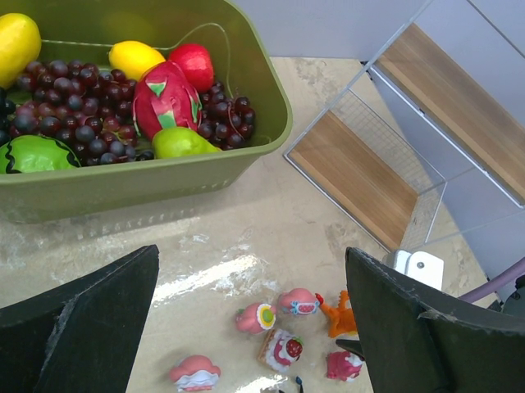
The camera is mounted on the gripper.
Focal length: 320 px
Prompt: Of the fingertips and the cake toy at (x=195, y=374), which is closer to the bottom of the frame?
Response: the cake toy at (x=195, y=374)

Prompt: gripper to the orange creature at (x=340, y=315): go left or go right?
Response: right

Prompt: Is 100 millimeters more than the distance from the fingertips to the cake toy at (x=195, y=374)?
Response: no

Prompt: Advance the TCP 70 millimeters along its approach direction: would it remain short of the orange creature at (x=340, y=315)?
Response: yes

